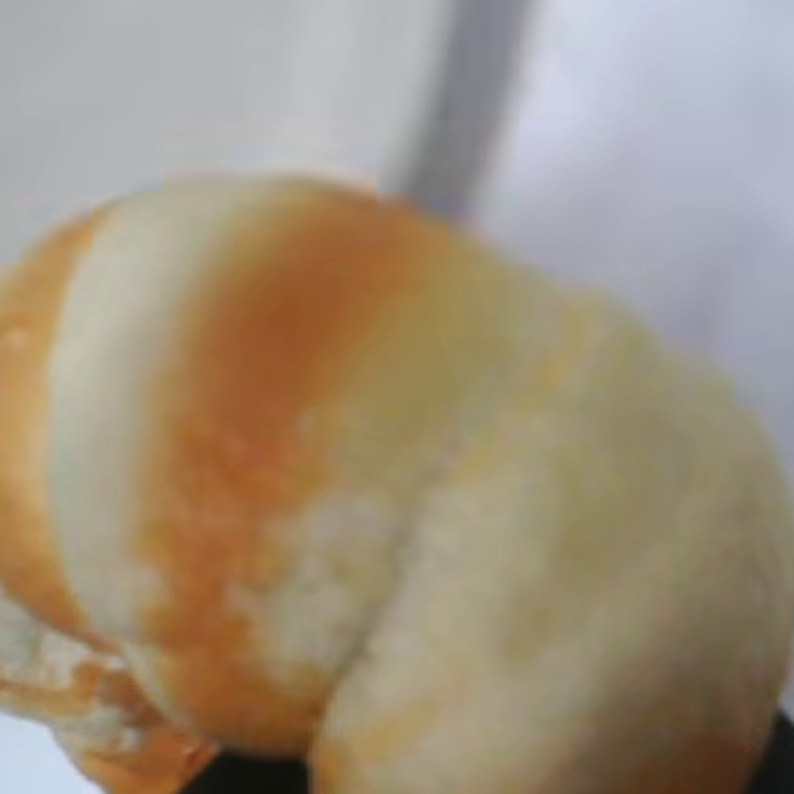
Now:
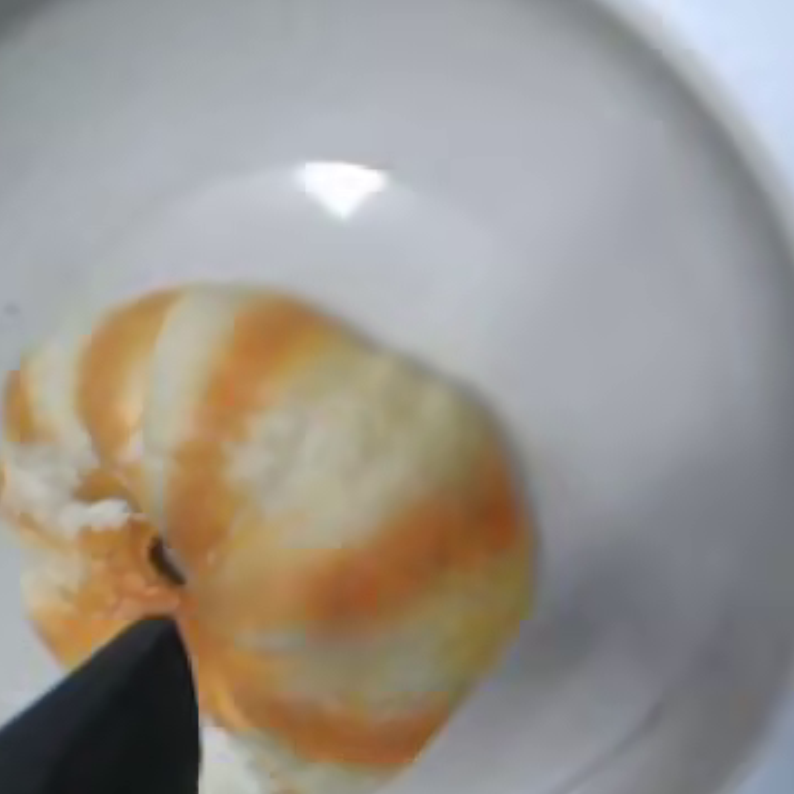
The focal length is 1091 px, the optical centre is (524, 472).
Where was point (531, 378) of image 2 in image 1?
out of view
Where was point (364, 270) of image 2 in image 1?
out of view
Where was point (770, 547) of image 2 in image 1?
out of view
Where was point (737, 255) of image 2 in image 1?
out of view
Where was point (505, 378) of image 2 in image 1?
out of view
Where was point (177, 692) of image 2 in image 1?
on the gripper
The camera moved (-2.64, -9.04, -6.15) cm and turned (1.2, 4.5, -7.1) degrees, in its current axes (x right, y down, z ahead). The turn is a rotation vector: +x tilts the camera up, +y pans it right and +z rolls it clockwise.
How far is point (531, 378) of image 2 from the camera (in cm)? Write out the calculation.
In image 1: out of view, so can't triangulate
Depth by eye ≈ 21.6 cm
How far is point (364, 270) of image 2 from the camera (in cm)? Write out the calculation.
In image 1: out of view, so can't triangulate
Depth by eye ≈ 21.1 cm
